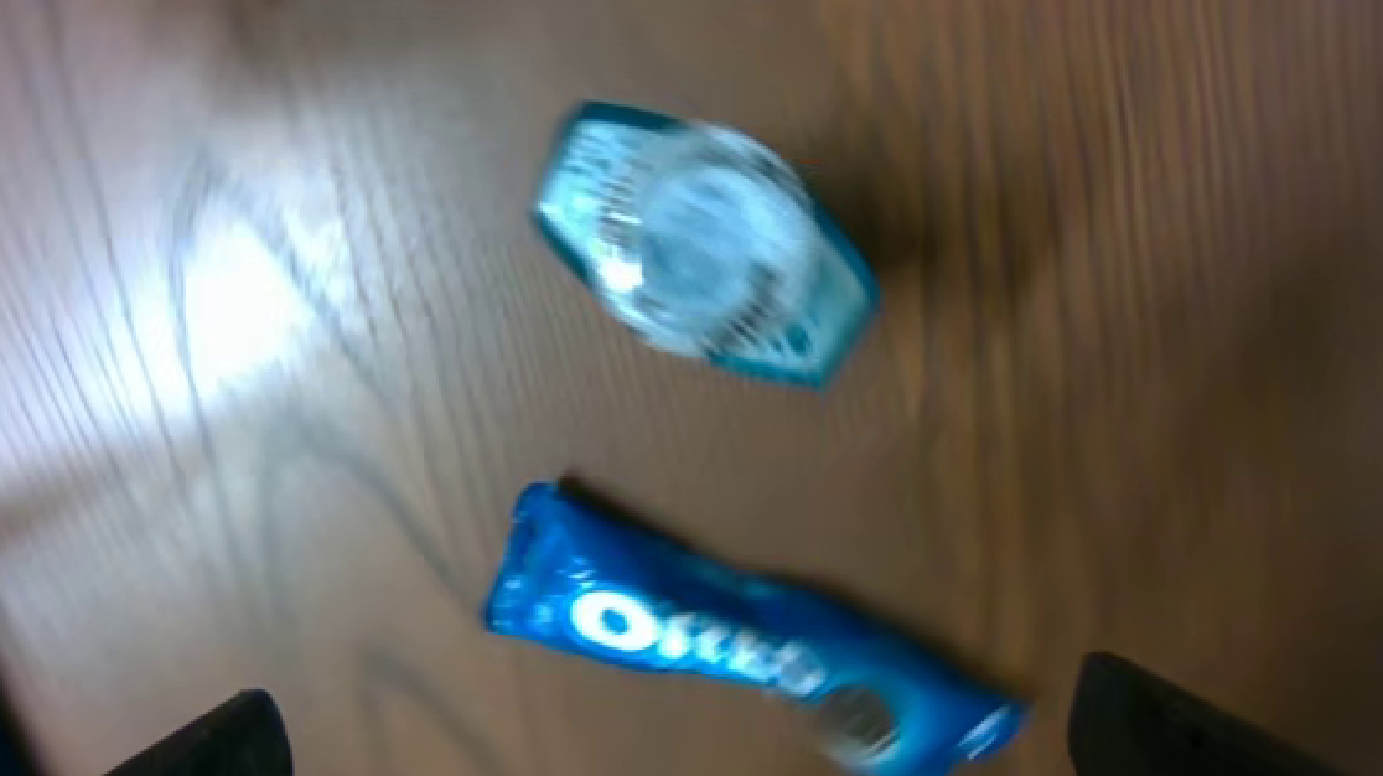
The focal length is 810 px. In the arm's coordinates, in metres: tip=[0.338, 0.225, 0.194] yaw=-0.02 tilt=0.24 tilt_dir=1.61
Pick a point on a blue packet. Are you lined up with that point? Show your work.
Blue packet: at (620, 598)
Where the gripper would land: (665, 432)
Error right in the image ≈ -0.014 m
Error up in the image ≈ -0.051 m
Image right, in the arm's axes = (cos(yaw), sin(yaw)) = (cos(-0.02), sin(-0.02)) = (1.000, -0.020)
Image up, in the arm's axes = (-sin(yaw), cos(yaw)) = (0.020, 1.000)
Move = error right × image right + error up × image up = -0.014 × (1.000, -0.020) + (-0.051) × (0.020, 1.000) = (-0.015, -0.051) m
New position = tip + move = (0.338, 0.225) + (-0.015, -0.051) = (0.323, 0.174) m
Length of the move = √((-0.015)² + (-0.051)²) = 0.053 m
Lined up (within 0.02 m)? 0.053 ≥ 0.02, so no
